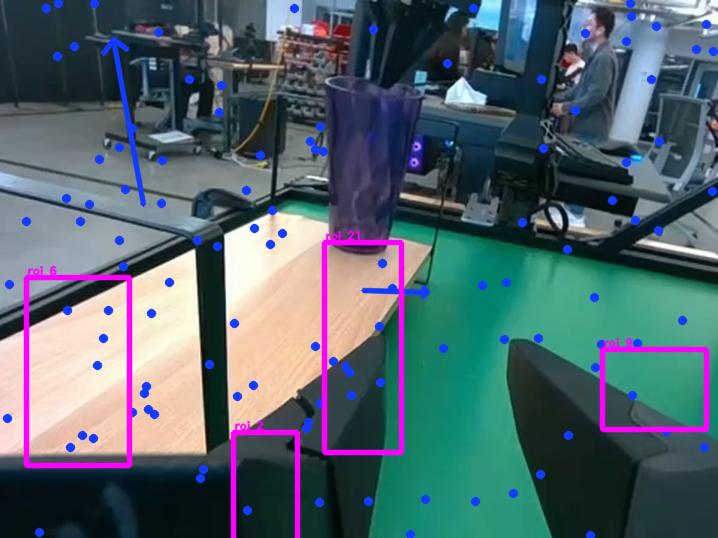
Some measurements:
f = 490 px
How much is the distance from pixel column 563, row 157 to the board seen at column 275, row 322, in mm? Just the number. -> 782
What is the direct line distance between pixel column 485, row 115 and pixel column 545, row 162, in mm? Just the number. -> 354
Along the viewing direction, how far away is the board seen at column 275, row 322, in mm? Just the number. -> 370
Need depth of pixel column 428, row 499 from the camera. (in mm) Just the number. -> 273
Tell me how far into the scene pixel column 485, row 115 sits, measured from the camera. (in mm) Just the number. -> 993
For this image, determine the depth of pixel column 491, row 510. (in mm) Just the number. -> 269
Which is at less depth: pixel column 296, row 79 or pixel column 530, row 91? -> pixel column 530, row 91
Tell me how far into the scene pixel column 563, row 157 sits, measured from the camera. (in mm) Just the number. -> 936
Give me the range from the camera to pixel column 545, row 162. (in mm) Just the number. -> 680
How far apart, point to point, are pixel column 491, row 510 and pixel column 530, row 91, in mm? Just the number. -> 555
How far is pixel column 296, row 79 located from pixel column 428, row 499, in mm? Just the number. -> 4012
